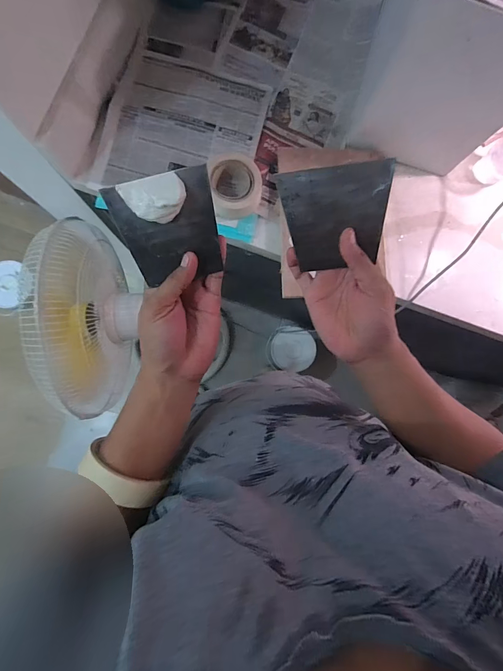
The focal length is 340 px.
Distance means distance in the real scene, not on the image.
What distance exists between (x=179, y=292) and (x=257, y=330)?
3.729 feet

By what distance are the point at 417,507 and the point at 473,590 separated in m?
0.059

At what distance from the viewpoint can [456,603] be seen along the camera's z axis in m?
0.184

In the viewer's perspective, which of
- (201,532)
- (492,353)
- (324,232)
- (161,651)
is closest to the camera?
(161,651)

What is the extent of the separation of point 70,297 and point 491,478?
2.241ft

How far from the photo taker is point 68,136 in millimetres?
591

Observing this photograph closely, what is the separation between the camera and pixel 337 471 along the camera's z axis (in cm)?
29.1

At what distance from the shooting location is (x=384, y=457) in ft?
0.972

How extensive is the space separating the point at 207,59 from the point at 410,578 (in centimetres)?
87.0

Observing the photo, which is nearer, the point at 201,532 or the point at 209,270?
the point at 201,532

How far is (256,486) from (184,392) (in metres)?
0.117

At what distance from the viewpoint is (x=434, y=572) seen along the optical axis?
201 mm

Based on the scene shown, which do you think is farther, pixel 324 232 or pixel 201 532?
pixel 324 232

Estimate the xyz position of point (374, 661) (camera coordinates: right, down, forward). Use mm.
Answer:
(64, 167, 178)

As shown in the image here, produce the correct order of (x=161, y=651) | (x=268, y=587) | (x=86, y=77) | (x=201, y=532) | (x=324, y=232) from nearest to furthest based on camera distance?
1. (x=161, y=651)
2. (x=268, y=587)
3. (x=201, y=532)
4. (x=324, y=232)
5. (x=86, y=77)

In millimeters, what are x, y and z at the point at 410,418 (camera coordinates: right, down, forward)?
(175, 90, 363)

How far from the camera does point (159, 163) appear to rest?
648mm

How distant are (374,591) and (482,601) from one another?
5.6 centimetres

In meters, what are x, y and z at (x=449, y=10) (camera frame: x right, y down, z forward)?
(0.252, -0.414, 0.394)

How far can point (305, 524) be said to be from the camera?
0.258 m

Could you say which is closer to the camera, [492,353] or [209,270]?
[209,270]

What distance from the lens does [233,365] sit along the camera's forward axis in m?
1.484

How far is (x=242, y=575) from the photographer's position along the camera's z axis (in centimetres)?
22.2
